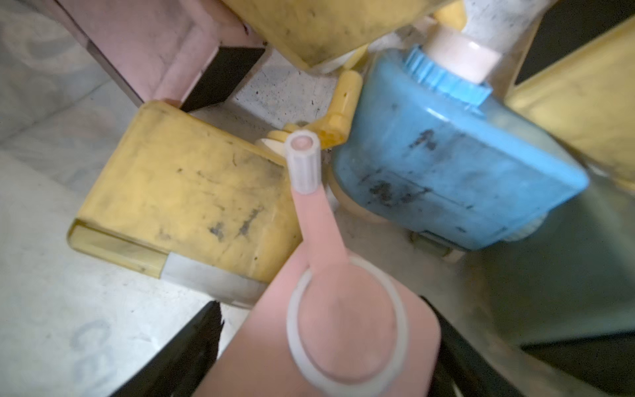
What's the distance from my viewpoint to the spot at column 223, row 168, in cm? 8.8 cm
What's the distance from my viewpoint to the spot at column 194, row 58, in cm? 8.9 cm
What's the distance from my viewpoint to the spot at column 517, row 266, in cm? 11.1 cm
What's the distance from my viewpoint to the spot at column 467, row 138, in cm? 7.6 cm
What's the distance from my viewpoint to the spot at column 259, row 178, in cm? 9.1 cm
What's the distance from my viewpoint to the spot at column 169, row 369, in cm? 6.8 cm
